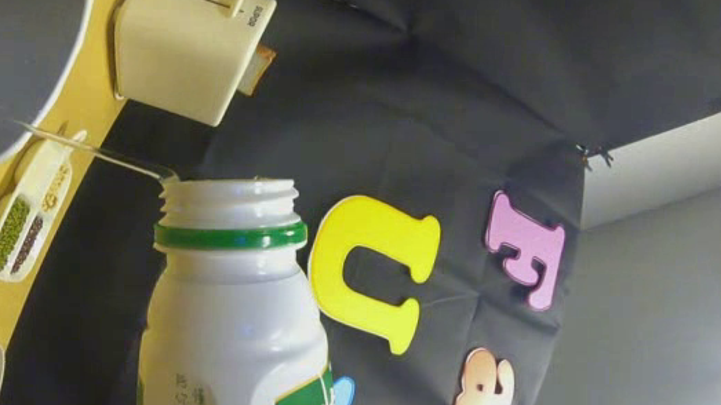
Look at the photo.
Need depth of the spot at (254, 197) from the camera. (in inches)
3.7 inches

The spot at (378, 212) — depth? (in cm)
96.6 centimetres

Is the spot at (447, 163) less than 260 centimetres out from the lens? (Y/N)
Y

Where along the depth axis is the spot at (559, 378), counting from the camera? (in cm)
131.2 centimetres

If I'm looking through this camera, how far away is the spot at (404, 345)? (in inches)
37.0 inches

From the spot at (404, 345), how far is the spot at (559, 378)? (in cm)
76.0 centimetres

